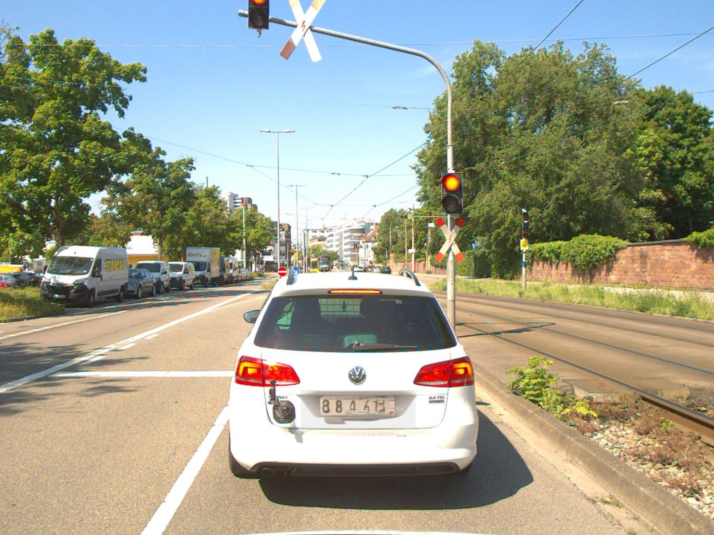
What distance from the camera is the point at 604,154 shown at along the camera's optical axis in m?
51.2

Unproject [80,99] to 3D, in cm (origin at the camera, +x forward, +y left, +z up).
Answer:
(3351, 1298, 752)

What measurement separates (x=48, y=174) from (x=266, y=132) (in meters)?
17.0

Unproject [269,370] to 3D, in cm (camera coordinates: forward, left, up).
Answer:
(473, 58, -65)

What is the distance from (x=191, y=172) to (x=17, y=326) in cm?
3686

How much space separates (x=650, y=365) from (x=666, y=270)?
23684mm

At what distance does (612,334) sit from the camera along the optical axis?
13866 millimetres

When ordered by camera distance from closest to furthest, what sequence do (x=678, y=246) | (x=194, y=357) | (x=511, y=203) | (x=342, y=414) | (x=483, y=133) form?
(x=342, y=414), (x=194, y=357), (x=678, y=246), (x=511, y=203), (x=483, y=133)

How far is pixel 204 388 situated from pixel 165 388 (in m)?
0.47

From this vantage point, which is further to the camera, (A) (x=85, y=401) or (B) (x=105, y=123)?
(B) (x=105, y=123)

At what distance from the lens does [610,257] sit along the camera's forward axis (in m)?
37.0

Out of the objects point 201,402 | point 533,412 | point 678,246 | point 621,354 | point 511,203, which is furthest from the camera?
point 511,203

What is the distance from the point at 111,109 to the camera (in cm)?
3516

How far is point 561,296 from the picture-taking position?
25689 mm

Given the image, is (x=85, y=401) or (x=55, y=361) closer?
(x=85, y=401)

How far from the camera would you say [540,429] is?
22.4 feet

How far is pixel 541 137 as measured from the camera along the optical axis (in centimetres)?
5147

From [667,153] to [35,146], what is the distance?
6688 centimetres

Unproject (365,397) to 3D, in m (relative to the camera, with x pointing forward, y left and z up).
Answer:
(4.30, -0.05, -0.74)

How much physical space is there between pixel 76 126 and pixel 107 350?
22568mm

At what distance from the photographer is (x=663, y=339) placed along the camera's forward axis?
42.0 ft

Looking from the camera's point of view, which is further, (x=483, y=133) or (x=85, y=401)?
(x=483, y=133)

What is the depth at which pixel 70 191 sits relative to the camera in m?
34.7
